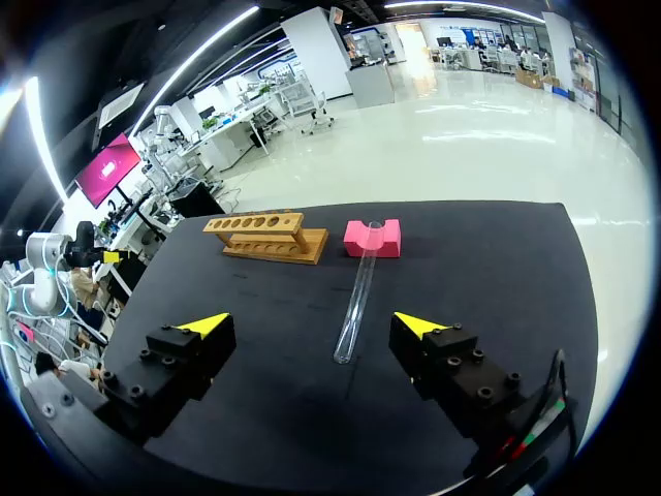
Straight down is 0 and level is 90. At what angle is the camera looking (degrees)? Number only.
44
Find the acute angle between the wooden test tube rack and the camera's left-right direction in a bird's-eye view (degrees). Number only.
15
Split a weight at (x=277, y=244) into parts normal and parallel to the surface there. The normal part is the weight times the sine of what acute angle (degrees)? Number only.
81
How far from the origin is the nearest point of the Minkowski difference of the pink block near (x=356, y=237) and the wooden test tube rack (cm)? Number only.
5
